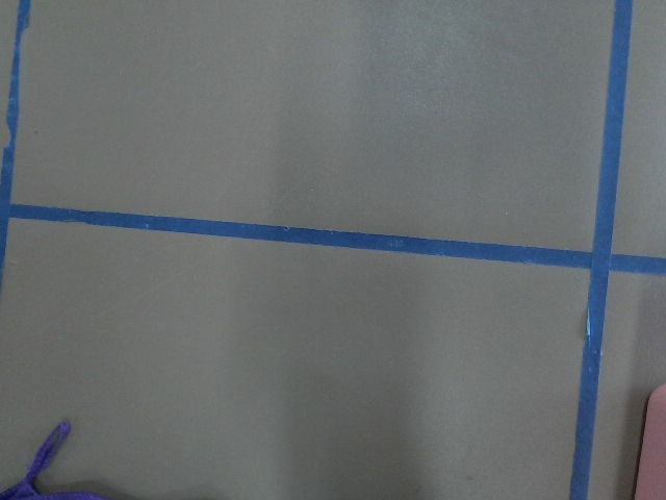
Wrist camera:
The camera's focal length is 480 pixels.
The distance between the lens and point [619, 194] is 0.28 m.
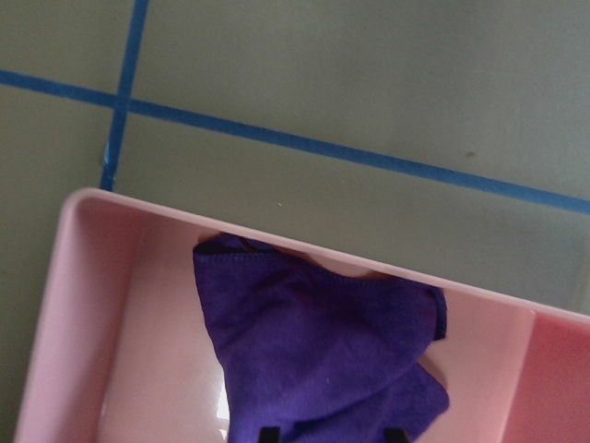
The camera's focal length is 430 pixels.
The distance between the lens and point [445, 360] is 0.33 m.
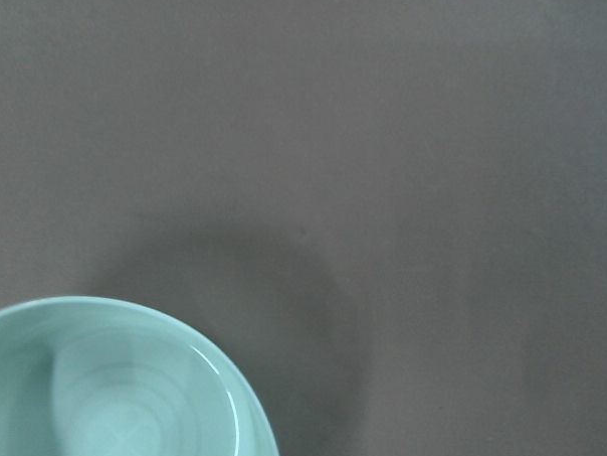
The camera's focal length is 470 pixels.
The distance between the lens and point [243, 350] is 0.18 m.
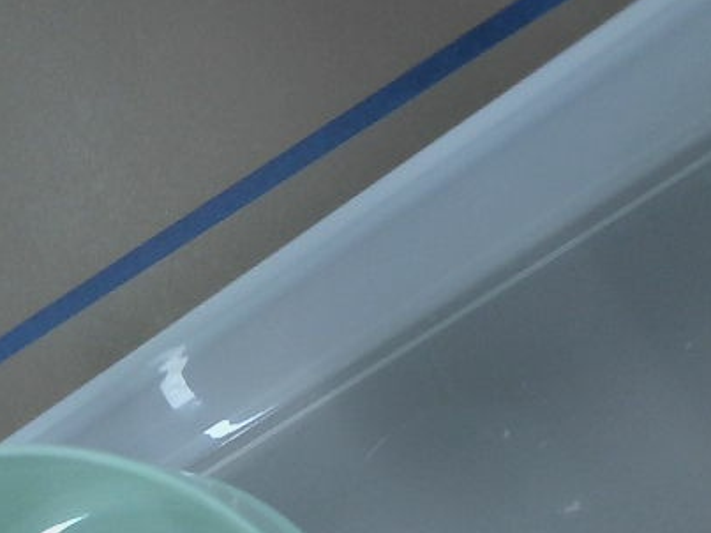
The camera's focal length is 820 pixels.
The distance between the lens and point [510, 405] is 0.26 m.
